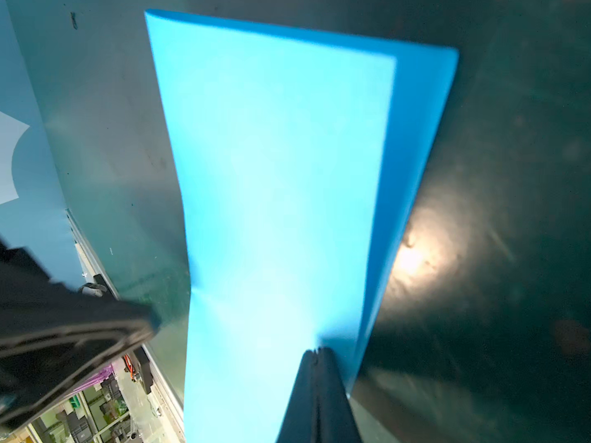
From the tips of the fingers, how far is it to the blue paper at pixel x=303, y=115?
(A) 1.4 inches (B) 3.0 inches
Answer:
(B)
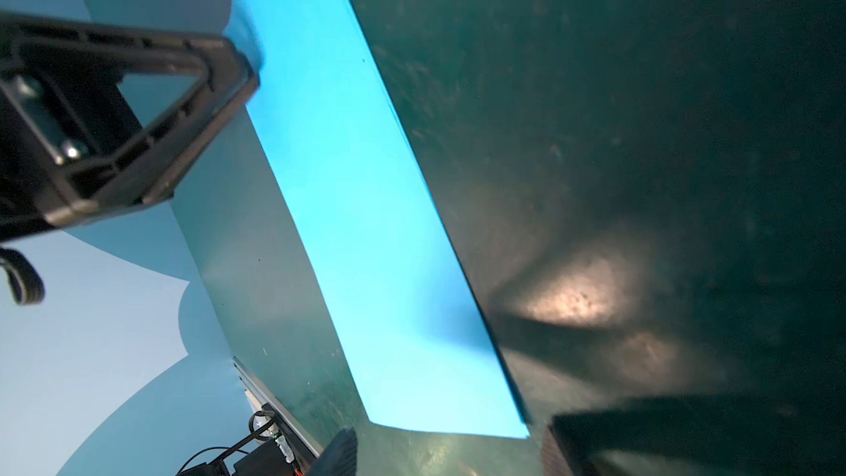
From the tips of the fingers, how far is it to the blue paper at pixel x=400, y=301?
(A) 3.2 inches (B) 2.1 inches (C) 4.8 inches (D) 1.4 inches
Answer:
(B)
